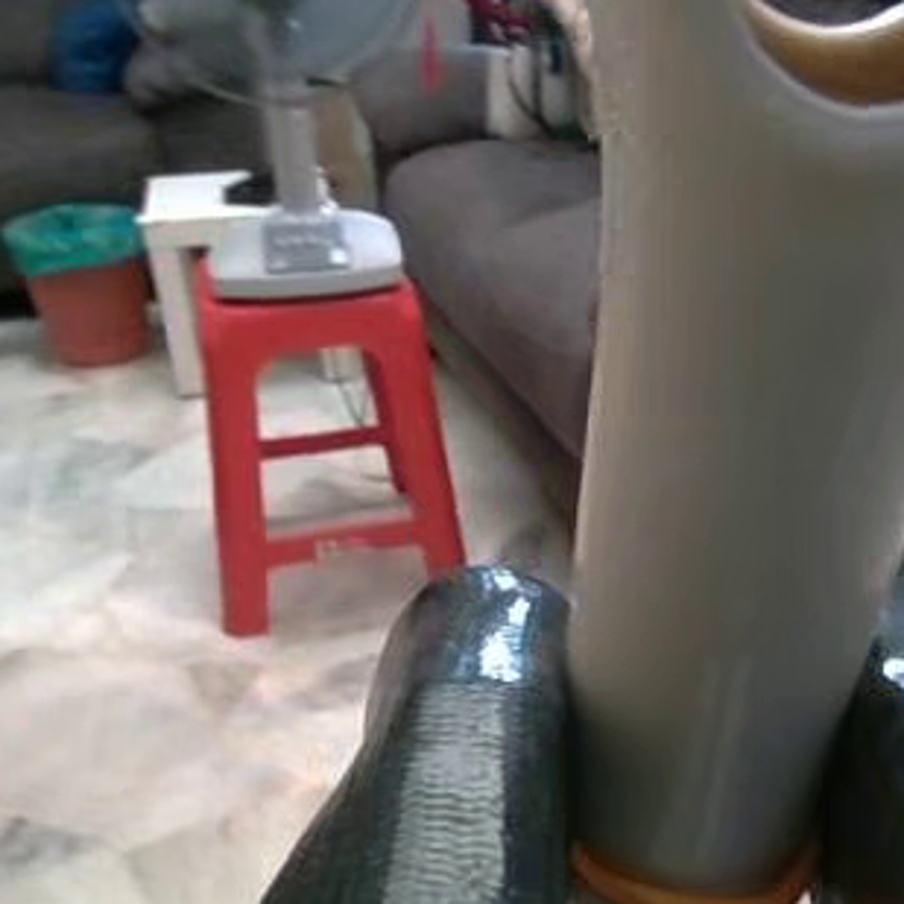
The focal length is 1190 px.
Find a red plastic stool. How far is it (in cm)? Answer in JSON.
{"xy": [241, 334], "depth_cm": 132.5}
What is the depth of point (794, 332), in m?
0.06
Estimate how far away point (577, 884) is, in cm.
8.5
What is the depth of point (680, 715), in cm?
7.7
